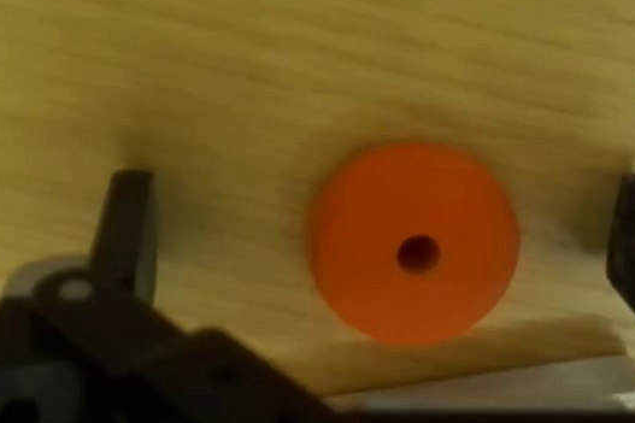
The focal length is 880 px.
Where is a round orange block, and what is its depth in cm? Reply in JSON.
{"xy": [376, 246], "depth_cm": 15.4}
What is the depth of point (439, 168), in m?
0.15
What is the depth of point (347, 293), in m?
0.16
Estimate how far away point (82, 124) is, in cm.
15.6
